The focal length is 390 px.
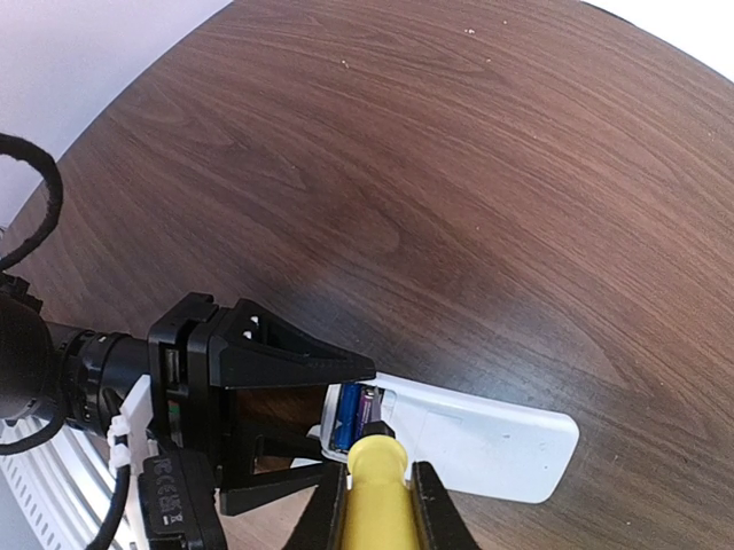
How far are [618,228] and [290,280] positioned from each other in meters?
0.244

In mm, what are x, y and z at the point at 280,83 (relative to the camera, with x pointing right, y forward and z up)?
(-93, 354, 191)

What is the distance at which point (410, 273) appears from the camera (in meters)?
0.256

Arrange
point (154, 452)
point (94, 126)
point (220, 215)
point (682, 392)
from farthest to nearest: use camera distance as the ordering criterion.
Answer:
point (94, 126), point (220, 215), point (682, 392), point (154, 452)

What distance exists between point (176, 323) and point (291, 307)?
0.111 m

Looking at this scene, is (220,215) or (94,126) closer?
(220,215)

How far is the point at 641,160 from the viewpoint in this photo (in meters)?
0.270

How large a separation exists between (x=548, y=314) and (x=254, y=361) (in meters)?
0.182

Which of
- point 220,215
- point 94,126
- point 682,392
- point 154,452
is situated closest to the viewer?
point 154,452

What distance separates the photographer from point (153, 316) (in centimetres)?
26.9

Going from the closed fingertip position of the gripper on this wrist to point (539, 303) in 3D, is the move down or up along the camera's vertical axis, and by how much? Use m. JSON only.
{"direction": "up", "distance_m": 0.035}

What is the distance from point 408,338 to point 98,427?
0.186 metres

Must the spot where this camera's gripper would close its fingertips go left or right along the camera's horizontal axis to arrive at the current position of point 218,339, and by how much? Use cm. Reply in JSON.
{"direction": "left", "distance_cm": 6.3}

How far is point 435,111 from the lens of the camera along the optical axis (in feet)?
1.021

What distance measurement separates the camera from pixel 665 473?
180mm

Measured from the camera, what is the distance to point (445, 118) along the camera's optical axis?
0.307 meters

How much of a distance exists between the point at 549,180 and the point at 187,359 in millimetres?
269

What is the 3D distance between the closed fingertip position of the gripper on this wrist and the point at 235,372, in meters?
0.081

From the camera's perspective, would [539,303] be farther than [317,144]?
No

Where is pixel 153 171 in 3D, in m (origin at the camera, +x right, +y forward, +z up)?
(-0.215, 0.331, 0.099)

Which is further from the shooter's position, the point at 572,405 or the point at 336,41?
the point at 336,41

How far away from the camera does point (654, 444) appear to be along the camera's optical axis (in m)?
0.189

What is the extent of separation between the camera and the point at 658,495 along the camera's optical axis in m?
0.175

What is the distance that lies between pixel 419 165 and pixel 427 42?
17.0 centimetres

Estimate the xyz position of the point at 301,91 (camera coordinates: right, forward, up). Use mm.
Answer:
(-69, 343, 175)

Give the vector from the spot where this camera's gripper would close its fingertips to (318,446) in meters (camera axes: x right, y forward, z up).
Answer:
(-0.032, 0.111, -0.043)

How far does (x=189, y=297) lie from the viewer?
185mm
